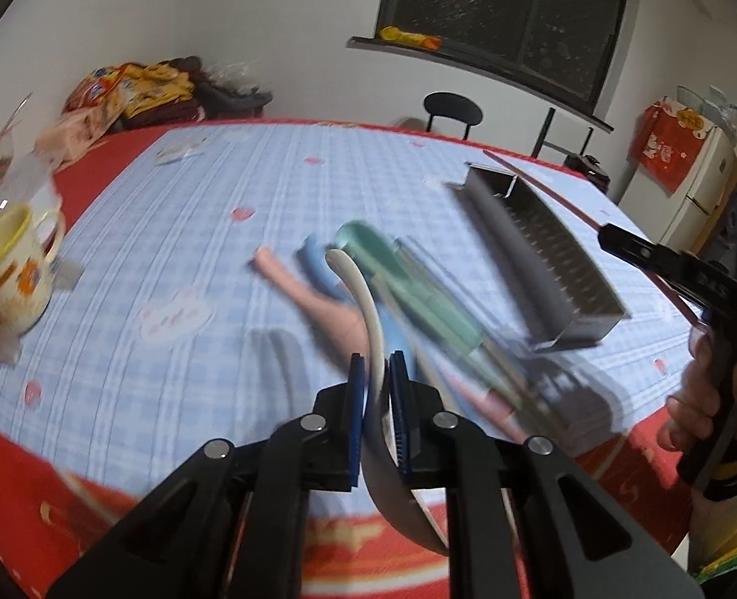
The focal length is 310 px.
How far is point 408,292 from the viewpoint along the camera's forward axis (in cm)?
23.2

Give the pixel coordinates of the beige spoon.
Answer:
(365,297)

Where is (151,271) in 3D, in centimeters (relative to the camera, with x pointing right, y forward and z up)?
(-19.0, 22.0, 2.2)

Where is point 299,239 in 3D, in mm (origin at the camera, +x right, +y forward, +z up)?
(-64, 276, 55)

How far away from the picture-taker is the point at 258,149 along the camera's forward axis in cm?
41.0

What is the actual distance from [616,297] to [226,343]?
1.141 feet

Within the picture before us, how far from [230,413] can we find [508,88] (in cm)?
159.3

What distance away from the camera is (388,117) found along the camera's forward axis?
1186 millimetres

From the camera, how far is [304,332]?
0.210m

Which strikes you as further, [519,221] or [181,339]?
[519,221]

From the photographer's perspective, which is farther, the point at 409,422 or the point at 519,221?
the point at 519,221

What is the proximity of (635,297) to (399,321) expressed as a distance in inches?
14.54

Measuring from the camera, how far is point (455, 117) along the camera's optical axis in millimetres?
1032

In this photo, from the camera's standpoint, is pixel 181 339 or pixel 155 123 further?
pixel 155 123

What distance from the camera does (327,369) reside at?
194mm

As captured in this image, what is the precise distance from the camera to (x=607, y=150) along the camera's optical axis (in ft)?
4.360

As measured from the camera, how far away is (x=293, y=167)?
377 mm

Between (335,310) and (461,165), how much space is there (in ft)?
1.352
